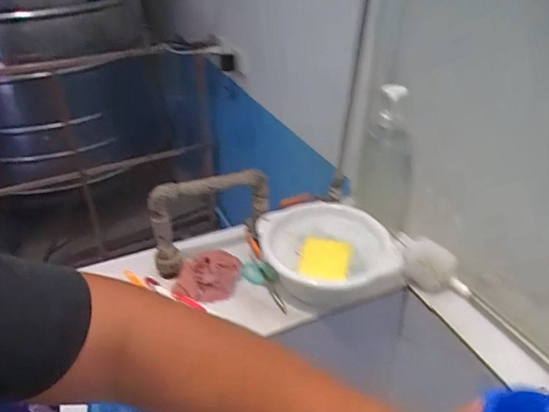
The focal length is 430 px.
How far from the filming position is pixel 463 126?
725mm

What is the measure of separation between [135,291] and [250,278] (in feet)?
1.359

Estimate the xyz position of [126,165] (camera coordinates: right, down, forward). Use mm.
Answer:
(-600, -162, 1753)

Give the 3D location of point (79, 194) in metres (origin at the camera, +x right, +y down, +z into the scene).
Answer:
(-0.830, -0.050, 1.844)

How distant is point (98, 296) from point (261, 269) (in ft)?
1.485

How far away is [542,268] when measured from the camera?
60.7cm

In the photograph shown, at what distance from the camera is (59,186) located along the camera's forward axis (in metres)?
1.801

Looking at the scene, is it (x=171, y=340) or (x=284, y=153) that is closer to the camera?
(x=171, y=340)

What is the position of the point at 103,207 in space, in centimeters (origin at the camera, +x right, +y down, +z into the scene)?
(-75.7, 0.6, 192.1)

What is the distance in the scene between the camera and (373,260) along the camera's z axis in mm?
634

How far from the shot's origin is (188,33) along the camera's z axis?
6.344 ft

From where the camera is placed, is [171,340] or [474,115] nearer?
[171,340]

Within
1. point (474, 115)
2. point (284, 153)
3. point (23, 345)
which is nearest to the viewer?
point (23, 345)

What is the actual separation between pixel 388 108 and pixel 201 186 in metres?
0.322

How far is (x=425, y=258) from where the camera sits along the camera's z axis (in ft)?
2.258

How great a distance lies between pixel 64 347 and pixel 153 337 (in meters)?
0.059

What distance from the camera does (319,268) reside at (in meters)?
0.733

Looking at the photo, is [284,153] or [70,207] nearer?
[284,153]

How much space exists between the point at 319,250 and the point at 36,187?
1.482 m

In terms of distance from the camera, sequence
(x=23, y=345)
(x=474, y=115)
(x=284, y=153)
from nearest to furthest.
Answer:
(x=23, y=345), (x=474, y=115), (x=284, y=153)

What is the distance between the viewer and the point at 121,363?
0.309 m

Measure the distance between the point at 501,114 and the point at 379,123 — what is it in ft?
0.676

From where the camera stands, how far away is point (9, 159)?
1.742 metres
